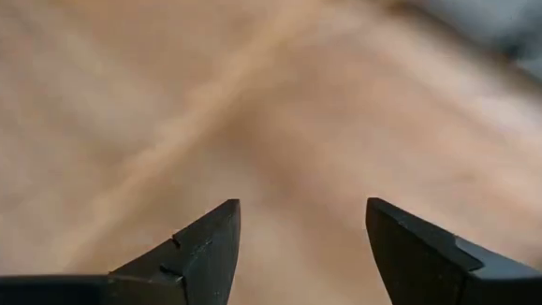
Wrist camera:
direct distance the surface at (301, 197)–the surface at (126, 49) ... 31.0 cm
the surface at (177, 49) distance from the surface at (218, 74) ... 7.2 cm
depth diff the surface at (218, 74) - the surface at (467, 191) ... 8.6 cm
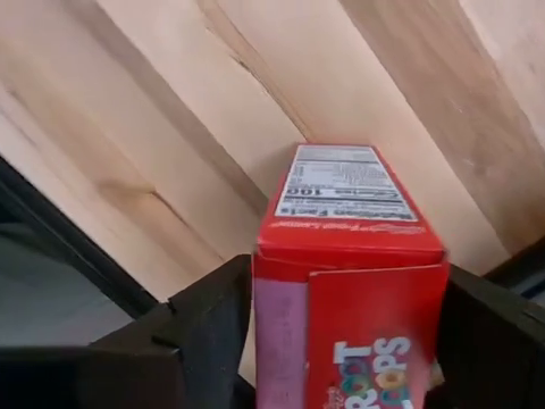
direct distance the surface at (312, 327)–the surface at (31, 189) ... 19.8 cm
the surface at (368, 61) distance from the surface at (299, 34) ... 3.6 cm
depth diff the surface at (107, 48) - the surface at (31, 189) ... -2.9 cm
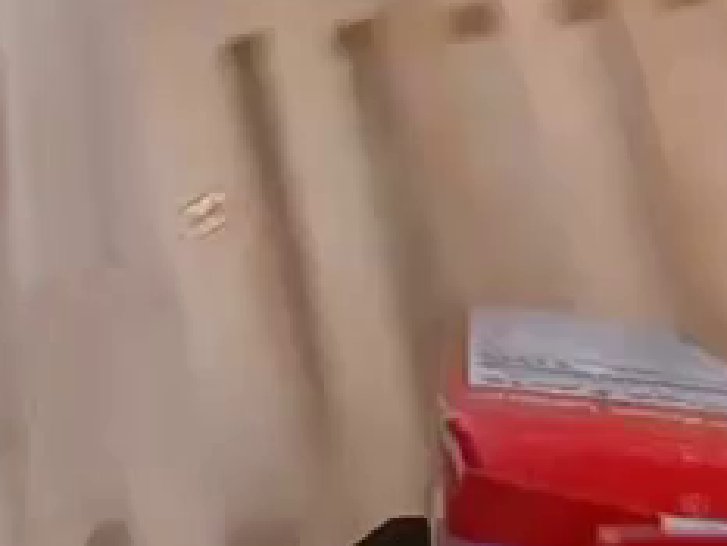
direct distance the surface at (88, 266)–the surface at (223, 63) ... 18.6 cm
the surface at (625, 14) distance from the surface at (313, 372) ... 11.4 cm
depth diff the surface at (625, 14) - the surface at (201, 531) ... -13.2 cm
